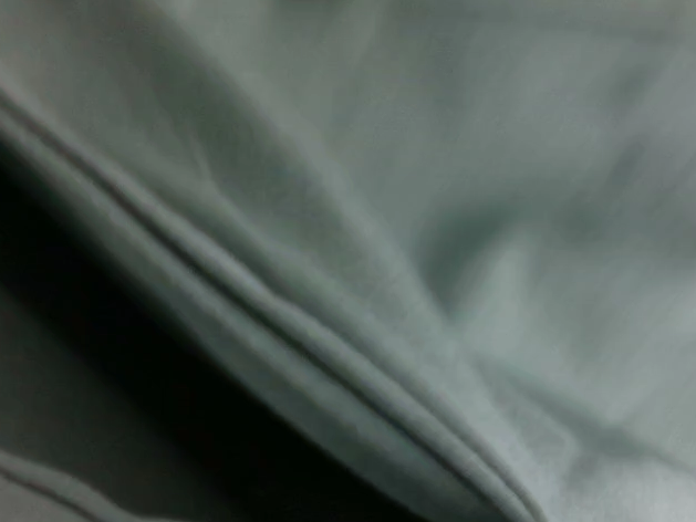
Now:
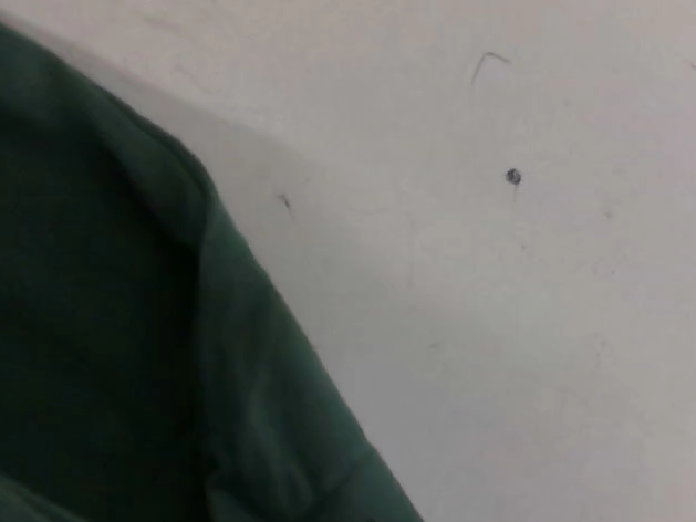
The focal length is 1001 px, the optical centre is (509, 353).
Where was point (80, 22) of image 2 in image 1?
out of view
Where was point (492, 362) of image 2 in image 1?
out of view
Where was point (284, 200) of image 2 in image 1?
out of view
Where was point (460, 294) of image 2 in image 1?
out of view
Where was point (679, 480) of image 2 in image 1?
out of view
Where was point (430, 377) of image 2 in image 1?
out of view
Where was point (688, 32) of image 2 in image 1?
out of view
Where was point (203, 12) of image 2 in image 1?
out of view
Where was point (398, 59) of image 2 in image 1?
out of view
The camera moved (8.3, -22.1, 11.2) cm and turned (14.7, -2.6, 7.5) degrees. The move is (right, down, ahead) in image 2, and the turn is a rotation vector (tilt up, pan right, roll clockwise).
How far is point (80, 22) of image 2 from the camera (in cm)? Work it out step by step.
In image 1: out of view, so can't triangulate
Depth by eye ~ 19.8 cm
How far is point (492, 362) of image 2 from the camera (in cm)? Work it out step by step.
In image 1: out of view, so can't triangulate
Depth by eye ~ 19.6 cm
